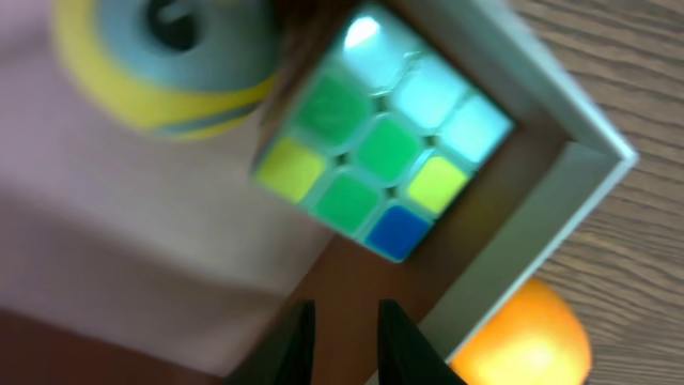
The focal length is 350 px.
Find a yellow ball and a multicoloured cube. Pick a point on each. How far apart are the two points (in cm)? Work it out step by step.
Yellow ball: pixel (172, 59), depth: about 8.0 cm
Multicoloured cube: pixel (392, 132), depth: about 9.4 cm
Offset in the image plane: about 5.5 cm
Depth offset = 9.4 - 8.0 = 1.4 cm
Distance = sqrt(offset in the image plane^2 + depth offset^2) = sqrt(5.5^2 + 1.4^2) = 5.7 cm
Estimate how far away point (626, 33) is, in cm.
15.7
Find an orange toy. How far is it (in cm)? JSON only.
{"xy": [528, 349], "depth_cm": 14.6}
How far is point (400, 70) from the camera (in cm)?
8.8
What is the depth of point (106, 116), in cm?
13.2
